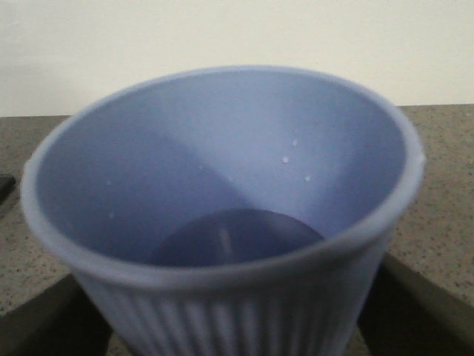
Input: In a straight line, how far is the pale blue ribbed cup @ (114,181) from the fingertips?
Output: 5.0 cm
